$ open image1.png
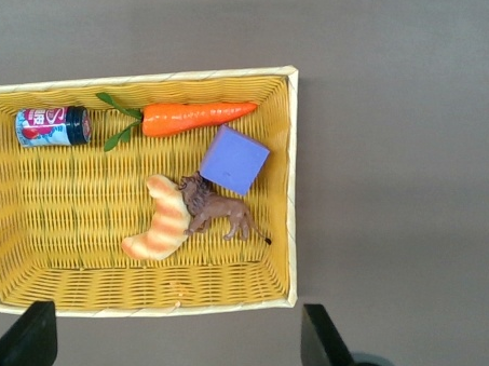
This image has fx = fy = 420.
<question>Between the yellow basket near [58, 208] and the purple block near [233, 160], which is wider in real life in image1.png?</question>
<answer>The yellow basket.</answer>
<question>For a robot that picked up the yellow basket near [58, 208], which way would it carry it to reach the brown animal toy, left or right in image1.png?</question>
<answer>Right.</answer>
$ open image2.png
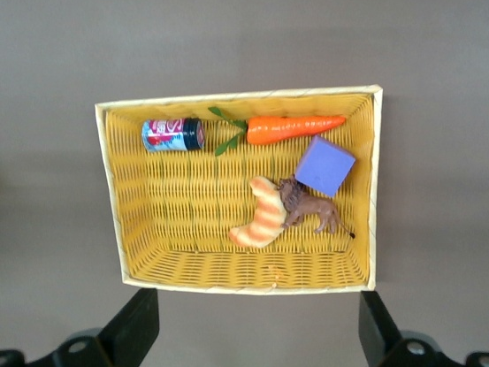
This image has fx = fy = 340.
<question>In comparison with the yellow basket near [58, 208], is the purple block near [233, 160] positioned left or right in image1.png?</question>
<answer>Right.</answer>
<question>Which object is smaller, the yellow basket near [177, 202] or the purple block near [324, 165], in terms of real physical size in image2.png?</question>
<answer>The purple block.</answer>
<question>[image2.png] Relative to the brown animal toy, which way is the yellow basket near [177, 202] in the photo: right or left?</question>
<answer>Left.</answer>
